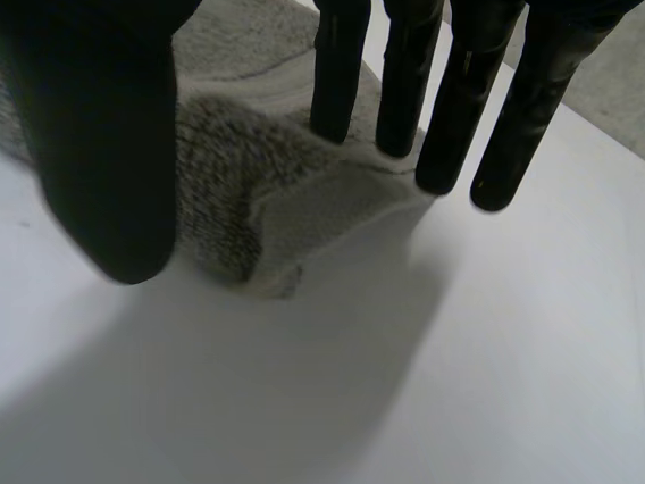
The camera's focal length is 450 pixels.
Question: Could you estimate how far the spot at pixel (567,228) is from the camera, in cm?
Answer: Its depth is about 28.3 cm.

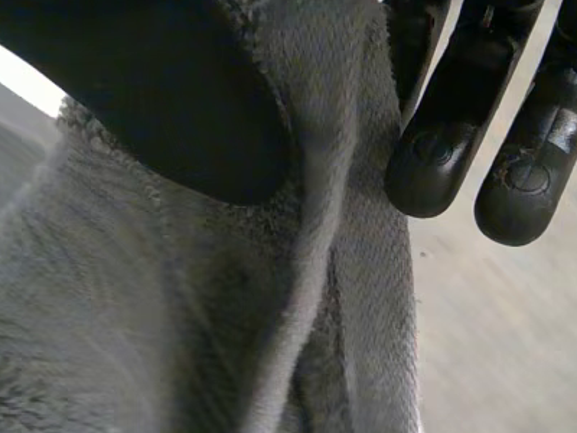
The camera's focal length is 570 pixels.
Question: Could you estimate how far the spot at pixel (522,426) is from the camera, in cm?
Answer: Its depth is about 54.6 cm.

